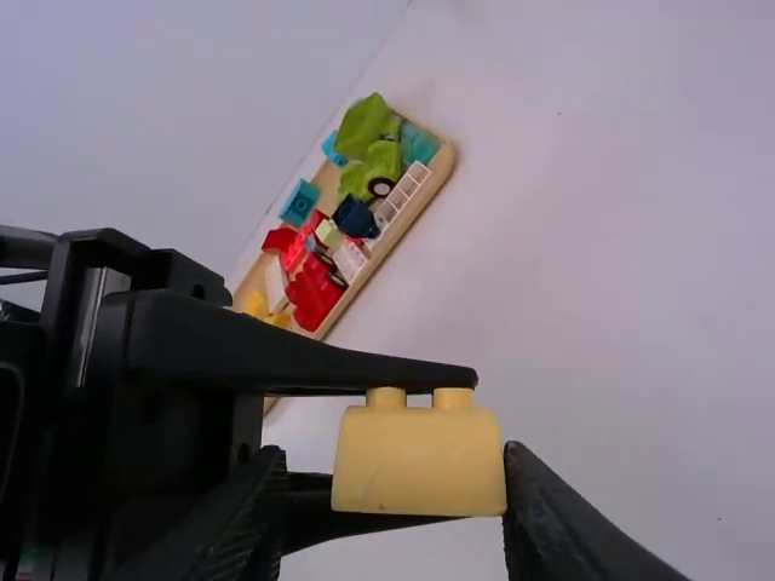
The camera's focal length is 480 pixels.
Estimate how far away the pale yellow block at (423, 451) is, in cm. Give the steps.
Real span ≈ 3.2 cm
Endpoints: (336, 450), (501, 453)
Span in pixels = √((501 − 336)² + (453 − 450)²) = 165 px
Depth = focal length × real span / span in pixels = 480 × 3.2 / 165 = 9.3 cm
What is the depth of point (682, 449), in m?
0.218
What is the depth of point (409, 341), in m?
0.394
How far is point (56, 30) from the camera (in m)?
0.587
